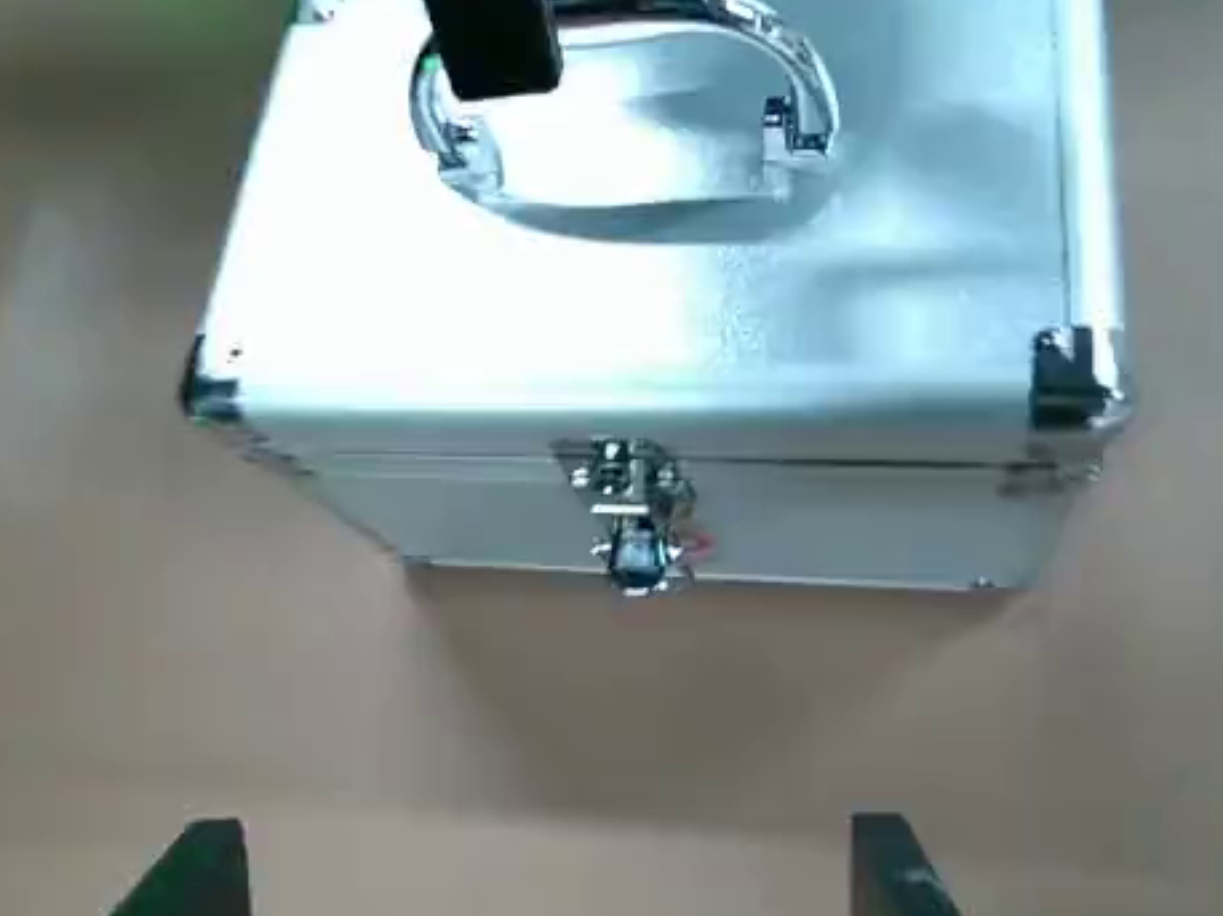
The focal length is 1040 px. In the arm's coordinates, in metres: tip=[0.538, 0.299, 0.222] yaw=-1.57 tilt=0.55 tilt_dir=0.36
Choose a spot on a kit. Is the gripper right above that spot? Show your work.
Kit: at (757, 300)
Going straight down, the gripper lands at: (729, 865)
Error right in the image ≈ 0.030 m
Error up in the image ≈ 0.128 m
Image right, in the arm's axes = (cos(yaw), sin(yaw)) = (cos(-1.57), sin(-1.57)) = (0.001, -1.000)
Image up, in the arm's axes = (-sin(yaw), cos(yaw)) = (1.000, 0.001)
Move = error right * image right + error up * image up = 0.030 * (0.001, -1.000) + 0.128 * (1.000, 0.001) = (0.128, -0.030) m
New position = tip + move = (0.538, 0.299) + (0.128, -0.030) = (0.666, 0.269) m
Distance to move = sqrt(0.128^2 + (-0.030)^2) = 0.131 m
Lined up (within 0.02 m)? 0.131 >= 0.02, so no
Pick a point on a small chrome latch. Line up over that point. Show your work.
Small chrome latch: at (631, 484)
Going straight down, the gripper lands at: (729, 865)
Error right in the image ≈ -0.008 m
Error up in the image ≈ 0.094 m
Image right, in the arm's axes = (cos(yaw), sin(yaw)) = (cos(-1.57), sin(-1.57)) = (0.001, -1.000)
Image up, in the arm's axes = (-sin(yaw), cos(yaw)) = (1.000, 0.001)
Move = error right * image right + error up * image up = -0.008 * (0.001, -1.000) + 0.094 * (1.000, 0.001) = (0.094, 0.008) m
New position = tip + move = (0.538, 0.299) + (0.094, 0.008) = (0.632, 0.307) m
Distance to move = sqrt(0.094^2 + 0.008^2) = 0.094 m
Lined up before moving (within 0.02 m)? 0.094 >= 0.02, so no
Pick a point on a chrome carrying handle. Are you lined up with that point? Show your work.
Chrome carrying handle: at (805, 118)
Going straight down, the gripper lands at: (729, 865)
Error right in the image ≈ 0.046 m
Error up in the image ≈ 0.170 m
Image right, in the arm's axes = (cos(yaw), sin(yaw)) = (cos(-1.57), sin(-1.57)) = (0.001, -1.000)
Image up, in the arm's axes = (-sin(yaw), cos(yaw)) = (1.000, 0.001)
Move = error right * image right + error up * image up = 0.046 * (0.001, -1.000) + 0.170 * (1.000, 0.001) = (0.170, -0.046) m
New position = tip + move = (0.538, 0.299) + (0.170, -0.046) = (0.708, 0.253) m
Distance to move = sqrt(0.170^2 + (-0.046)^2) = 0.176 m
Lined up (within 0.02 m)? 0.176 >= 0.02, so no
